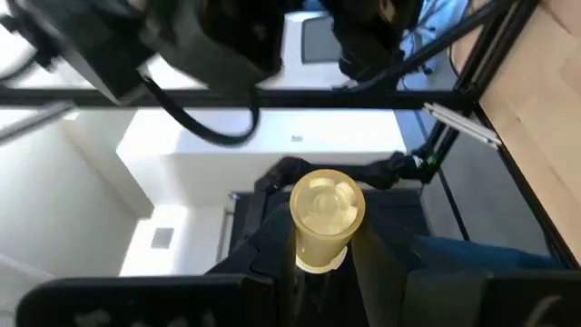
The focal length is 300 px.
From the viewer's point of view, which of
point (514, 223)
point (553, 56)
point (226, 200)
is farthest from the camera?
point (226, 200)

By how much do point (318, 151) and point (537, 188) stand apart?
7.627 ft

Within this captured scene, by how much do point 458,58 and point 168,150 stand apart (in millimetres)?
2591

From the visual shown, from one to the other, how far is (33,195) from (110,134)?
784 millimetres

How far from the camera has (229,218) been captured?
10.300ft

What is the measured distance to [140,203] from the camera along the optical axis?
122.76 inches

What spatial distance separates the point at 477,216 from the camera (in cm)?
187.2

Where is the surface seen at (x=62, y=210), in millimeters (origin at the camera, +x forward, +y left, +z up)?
(2358, 1897, -372)

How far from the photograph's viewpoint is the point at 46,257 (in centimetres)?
223.9

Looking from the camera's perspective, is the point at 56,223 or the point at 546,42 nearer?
the point at 546,42

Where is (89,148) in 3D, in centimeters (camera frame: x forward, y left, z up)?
(256.4, 181.9, 13.9)

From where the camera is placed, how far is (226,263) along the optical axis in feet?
0.209

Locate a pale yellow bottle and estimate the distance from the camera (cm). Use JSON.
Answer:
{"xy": [324, 221], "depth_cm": 8.9}

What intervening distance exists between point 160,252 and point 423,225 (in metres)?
2.554

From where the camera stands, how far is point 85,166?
2582 millimetres

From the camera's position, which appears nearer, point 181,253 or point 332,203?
point 332,203

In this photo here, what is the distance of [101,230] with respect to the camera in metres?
2.741

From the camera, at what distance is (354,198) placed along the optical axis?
91 mm
